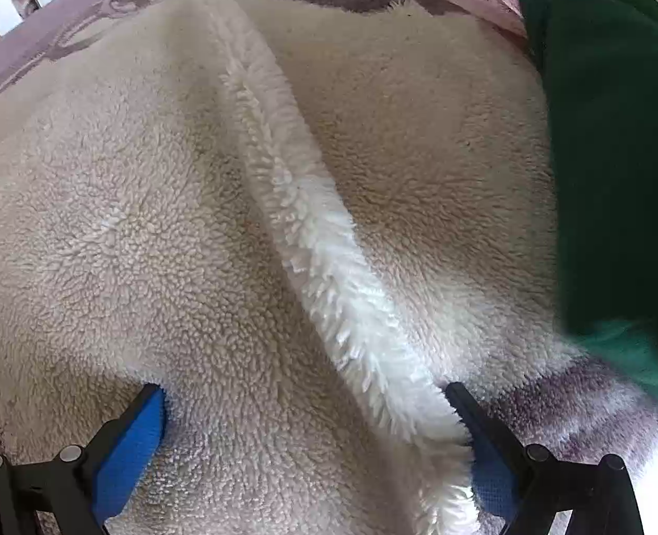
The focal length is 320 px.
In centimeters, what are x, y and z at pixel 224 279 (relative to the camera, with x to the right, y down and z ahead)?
(-3.5, 0.4, 10.5)

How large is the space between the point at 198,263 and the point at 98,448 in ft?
0.229

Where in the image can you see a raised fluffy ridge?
(316, 269)

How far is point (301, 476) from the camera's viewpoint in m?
0.089

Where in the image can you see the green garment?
(624, 159)

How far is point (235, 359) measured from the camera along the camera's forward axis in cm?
9.9

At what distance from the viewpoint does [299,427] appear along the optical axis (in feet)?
0.310

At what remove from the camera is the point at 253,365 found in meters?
0.098

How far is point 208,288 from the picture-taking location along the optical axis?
0.340 feet

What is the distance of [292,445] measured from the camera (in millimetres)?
93

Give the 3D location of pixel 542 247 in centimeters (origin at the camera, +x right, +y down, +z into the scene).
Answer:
(9.0, -1.0, 11.2)

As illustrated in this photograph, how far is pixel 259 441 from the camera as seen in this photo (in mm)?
92

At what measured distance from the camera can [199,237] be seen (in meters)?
0.108

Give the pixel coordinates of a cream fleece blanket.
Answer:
(176, 259)
